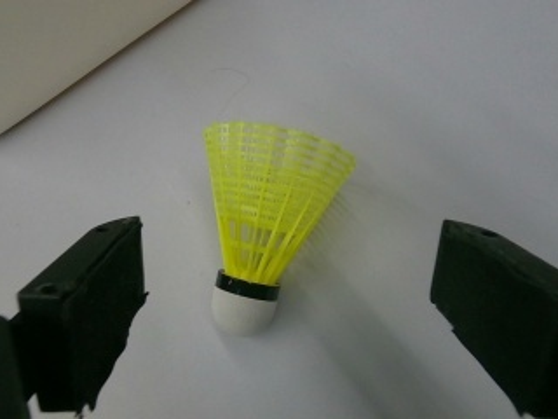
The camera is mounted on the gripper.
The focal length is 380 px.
**Question:** Checking: how far is the spot at (204, 329) from the spot at (447, 383), in cm? No need to be exact. Digits only.
**Answer:** 10

**Question:** Determine whether the spot at (27, 189) is positioned at a distance of less than 11cm from the camera.
**Answer:** No.

**Question:** What's the depth of the spot at (204, 329) in this frame, in cm? No need to be exact. Digits only.
**Answer:** 17

**Question:** Of the spot at (265, 35) and the spot at (51, 309), which one is farther from the camera?
**Answer:** spot at (265, 35)

**Question:** how far away is the spot at (227, 308) from the camera in this shot
In cm, please. No need to be exact. Digits only.
**Answer:** 15

